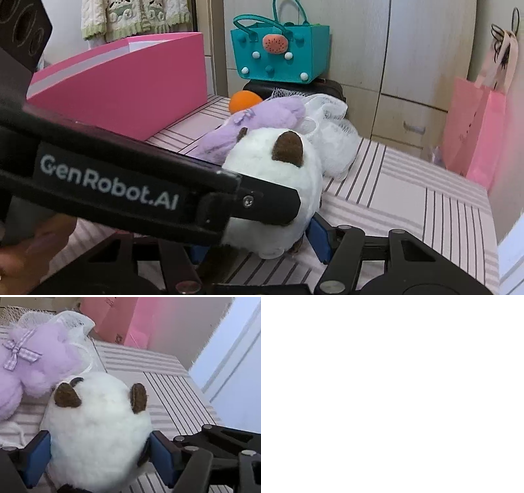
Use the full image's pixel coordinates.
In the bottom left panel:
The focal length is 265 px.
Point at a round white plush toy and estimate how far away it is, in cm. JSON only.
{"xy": [98, 436], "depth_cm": 14.0}
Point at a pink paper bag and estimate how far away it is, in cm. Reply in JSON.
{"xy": [123, 298], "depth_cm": 70.4}
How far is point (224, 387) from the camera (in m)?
0.666
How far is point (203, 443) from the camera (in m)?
0.168
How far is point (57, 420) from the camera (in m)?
0.148
